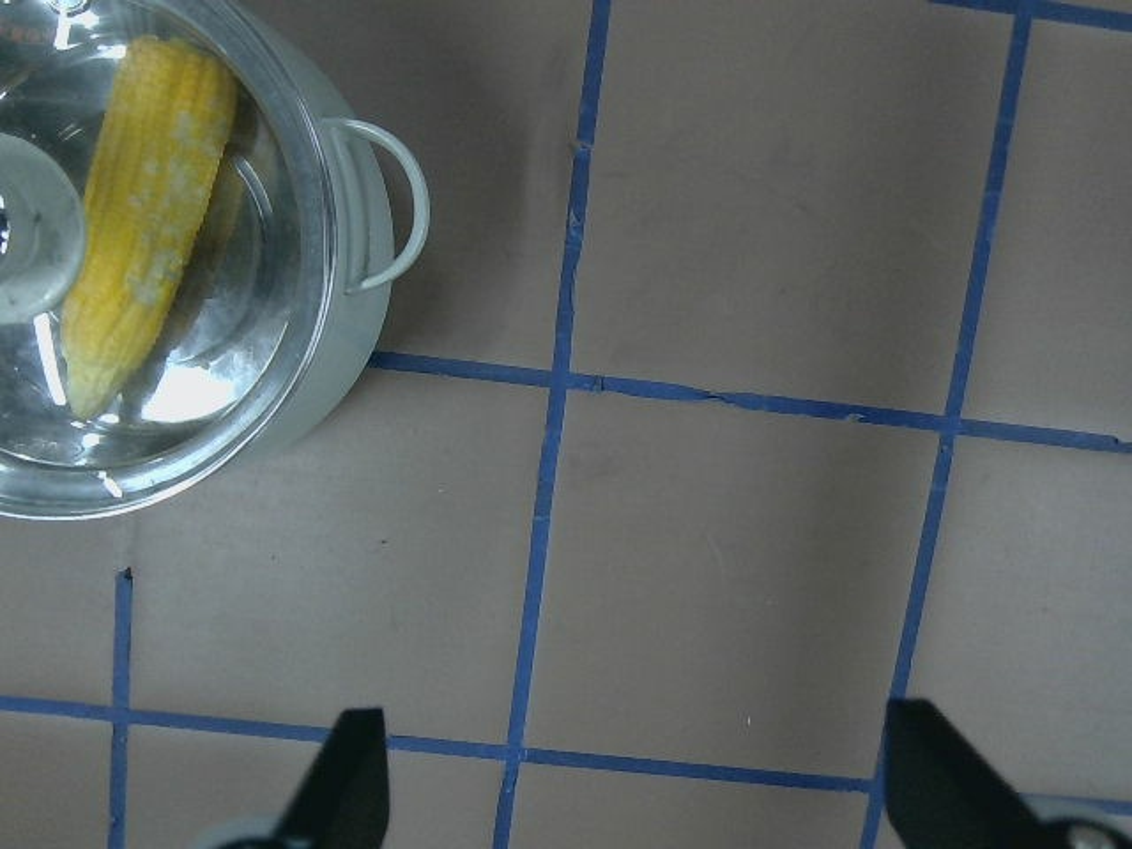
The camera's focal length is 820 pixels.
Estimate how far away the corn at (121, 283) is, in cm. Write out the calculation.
Real size ≈ 18.3 cm
Endpoints: (84, 417), (189, 46)
Size in the image = √((189 - 84)² + (417 - 46)²) = 386 px
Depth = focal length × real size / size in the image = 820 × 18.3 / 386 = 38.9 cm
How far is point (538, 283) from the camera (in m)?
0.48
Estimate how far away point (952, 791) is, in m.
0.12
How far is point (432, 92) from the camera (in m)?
0.46
